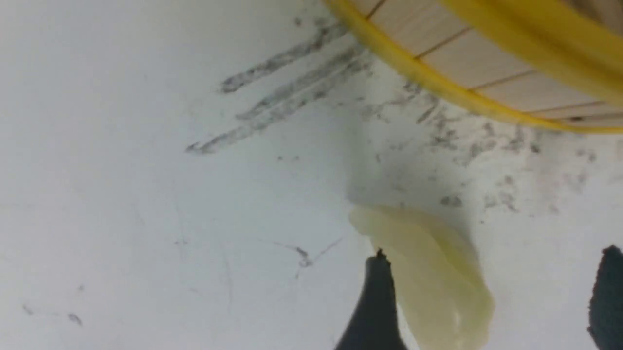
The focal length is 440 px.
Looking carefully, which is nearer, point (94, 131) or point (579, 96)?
point (579, 96)

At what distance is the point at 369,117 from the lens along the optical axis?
0.469ft

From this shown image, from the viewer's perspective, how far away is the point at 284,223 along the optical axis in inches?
5.48

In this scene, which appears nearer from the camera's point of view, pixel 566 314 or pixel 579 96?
pixel 579 96

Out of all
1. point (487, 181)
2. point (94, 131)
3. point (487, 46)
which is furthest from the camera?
point (487, 181)

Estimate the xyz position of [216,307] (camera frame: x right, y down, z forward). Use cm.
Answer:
(-3.2, 3.8, 13.6)

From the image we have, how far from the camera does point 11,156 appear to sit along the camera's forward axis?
126 millimetres

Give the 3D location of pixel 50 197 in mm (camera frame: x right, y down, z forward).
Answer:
(-78, 4, 128)

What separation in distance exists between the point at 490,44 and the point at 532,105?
0.038 metres

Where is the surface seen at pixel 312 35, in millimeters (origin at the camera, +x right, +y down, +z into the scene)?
(-3, -47, 140)

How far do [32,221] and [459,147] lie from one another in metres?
0.133

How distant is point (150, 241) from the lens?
0.436 feet

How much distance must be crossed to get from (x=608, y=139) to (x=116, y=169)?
165 mm

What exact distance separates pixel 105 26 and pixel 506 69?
0.112 meters

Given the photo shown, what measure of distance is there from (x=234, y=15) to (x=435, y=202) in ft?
0.287

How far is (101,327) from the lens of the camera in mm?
131

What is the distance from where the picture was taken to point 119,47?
0.131m

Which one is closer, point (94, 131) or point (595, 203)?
point (94, 131)

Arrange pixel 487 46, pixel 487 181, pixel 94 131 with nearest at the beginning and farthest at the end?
pixel 487 46 → pixel 94 131 → pixel 487 181

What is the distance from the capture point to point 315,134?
0.140 meters

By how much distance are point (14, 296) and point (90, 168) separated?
4.2 centimetres

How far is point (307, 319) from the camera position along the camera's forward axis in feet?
0.463

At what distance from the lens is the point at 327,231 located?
14.1 cm
